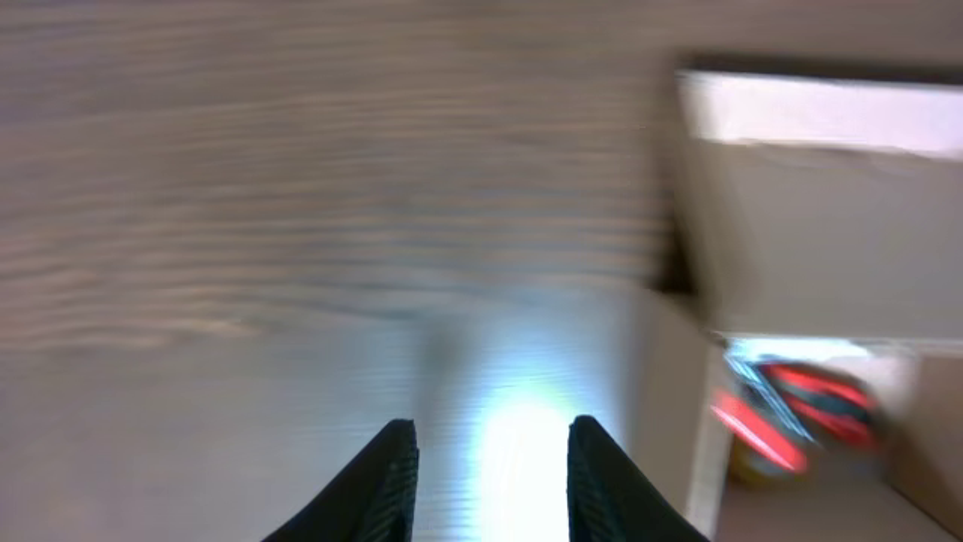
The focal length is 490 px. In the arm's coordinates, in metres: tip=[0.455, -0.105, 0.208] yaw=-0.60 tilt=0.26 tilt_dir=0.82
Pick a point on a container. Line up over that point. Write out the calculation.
Container: at (798, 226)
Spot straight below the gripper: (469, 257)
Offset right in the image ≈ 0.181 m
Offset up in the image ≈ 0.026 m
Image right, in the arm's axes = (cos(yaw), sin(yaw)) = (cos(-0.60), sin(-0.60)) = (0.825, -0.565)
Image up, in the arm's axes = (-sin(yaw), cos(yaw)) = (0.565, 0.825)
Move = offset right × image right + offset up × image up = 0.181 × (0.825, -0.565) + 0.026 × (0.565, 0.825) = (0.164, -0.081) m
New position = tip + move = (0.455, -0.105) + (0.164, -0.081) = (0.619, -0.186) m
Distance to move = √(0.164² + (-0.081)²) = 0.183 m
Lined up already (within 0.02 m)? 0.183 ≥ 0.02, so no
